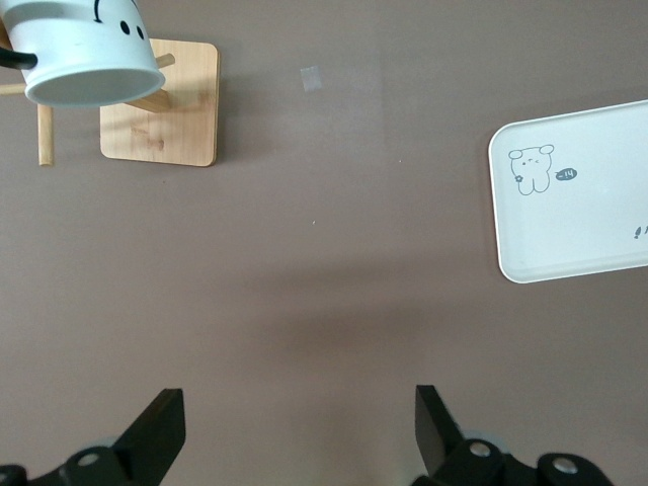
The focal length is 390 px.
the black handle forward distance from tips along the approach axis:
10.2cm.
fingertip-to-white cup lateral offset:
15.1cm left.
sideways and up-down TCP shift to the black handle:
18.4cm left, 17.6cm up.
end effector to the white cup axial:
10.9cm.
